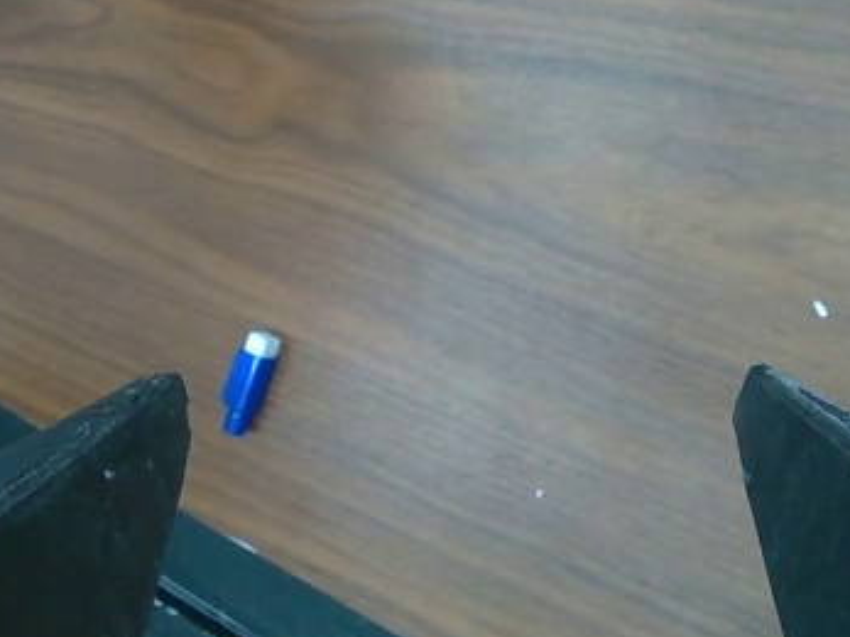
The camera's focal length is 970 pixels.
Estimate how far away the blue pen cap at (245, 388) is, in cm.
37.9
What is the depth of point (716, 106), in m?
0.316
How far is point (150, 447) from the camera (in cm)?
13.2
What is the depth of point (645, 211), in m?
0.323
